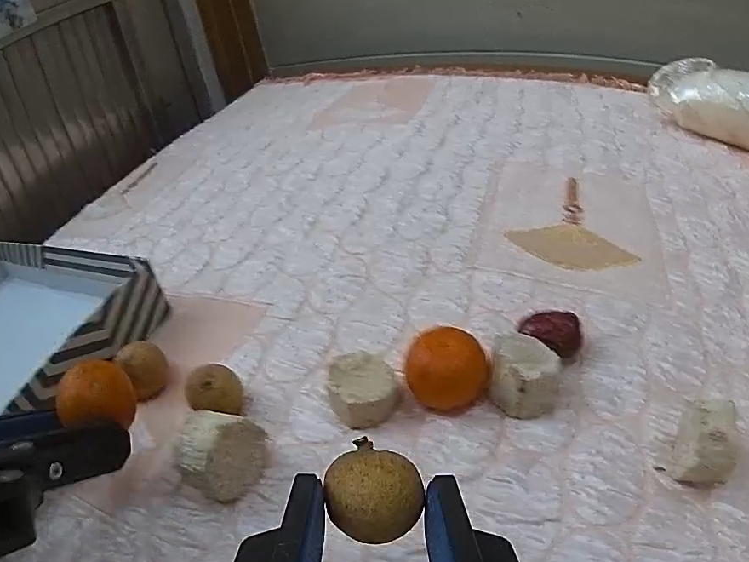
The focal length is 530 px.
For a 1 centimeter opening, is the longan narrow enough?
No
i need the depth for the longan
11.5 centimeters
